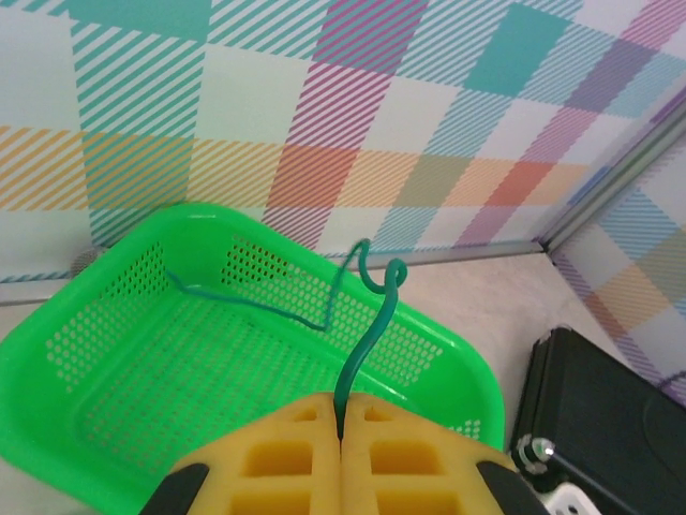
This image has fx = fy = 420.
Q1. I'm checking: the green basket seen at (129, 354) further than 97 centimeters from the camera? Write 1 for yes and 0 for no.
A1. 0

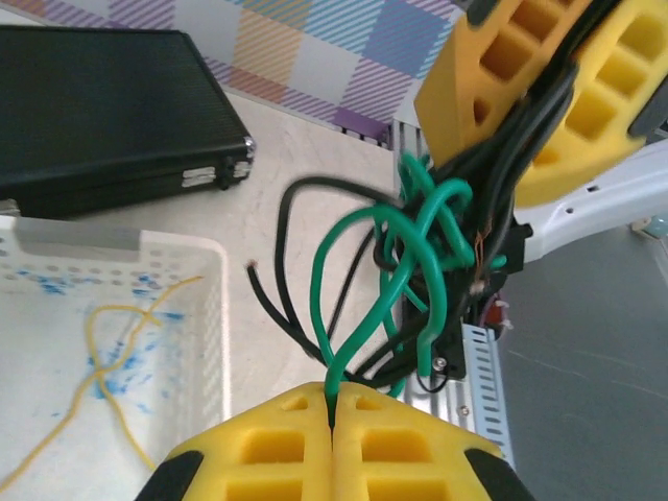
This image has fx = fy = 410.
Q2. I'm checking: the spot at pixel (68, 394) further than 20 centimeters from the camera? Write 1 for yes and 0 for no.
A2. 1

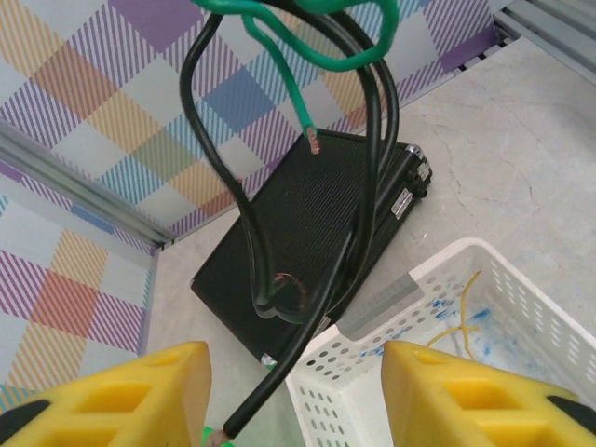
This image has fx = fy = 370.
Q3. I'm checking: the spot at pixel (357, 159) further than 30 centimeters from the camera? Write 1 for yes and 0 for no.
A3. 1

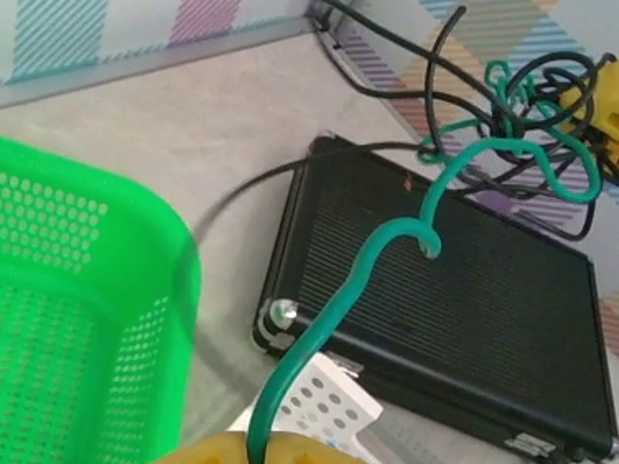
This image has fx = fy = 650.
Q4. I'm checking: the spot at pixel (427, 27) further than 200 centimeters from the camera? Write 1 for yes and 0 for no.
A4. 0

